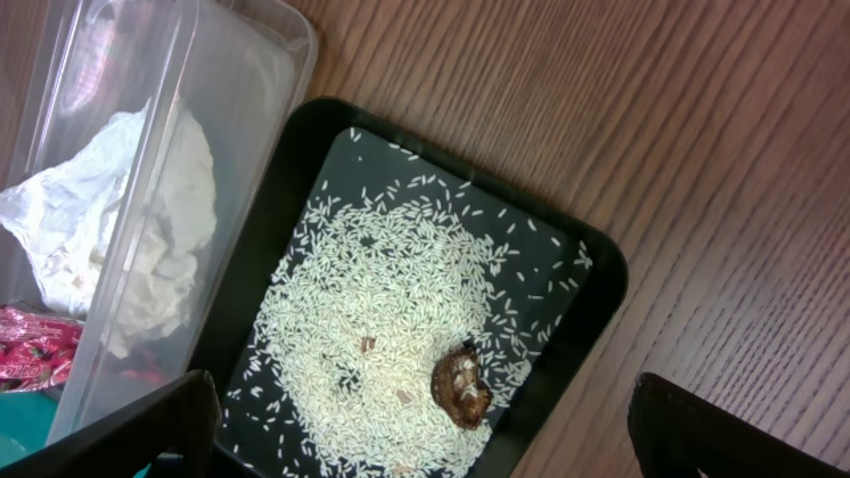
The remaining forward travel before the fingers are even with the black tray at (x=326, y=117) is seven inches.
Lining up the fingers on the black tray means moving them two inches left and one inch up.
